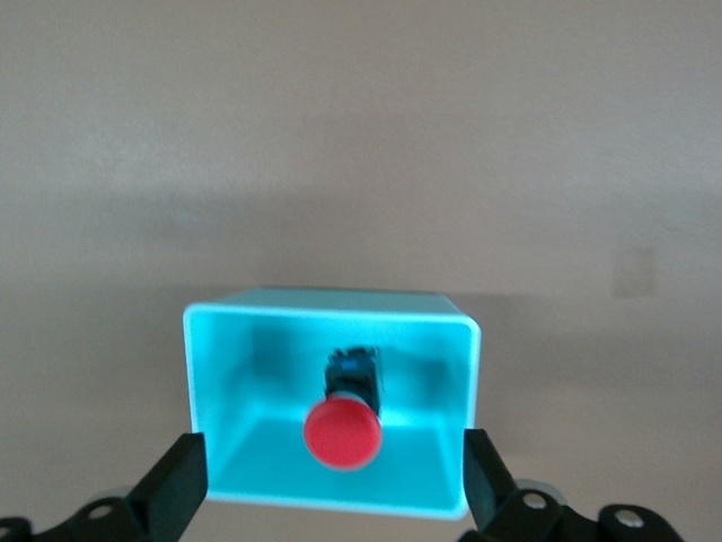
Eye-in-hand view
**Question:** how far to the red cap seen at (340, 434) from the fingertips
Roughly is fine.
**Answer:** 2in

